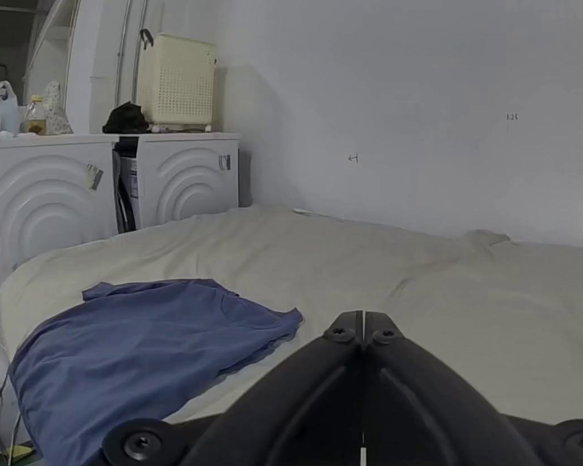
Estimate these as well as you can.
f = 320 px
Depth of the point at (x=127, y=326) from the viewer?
About 0.540 m from the camera.

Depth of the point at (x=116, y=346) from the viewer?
About 0.483 m from the camera.

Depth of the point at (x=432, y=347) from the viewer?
About 0.477 m from the camera.

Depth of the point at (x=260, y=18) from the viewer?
About 1.482 m from the camera.

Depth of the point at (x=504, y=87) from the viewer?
About 0.858 m from the camera.

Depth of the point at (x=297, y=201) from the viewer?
About 1.567 m from the camera.

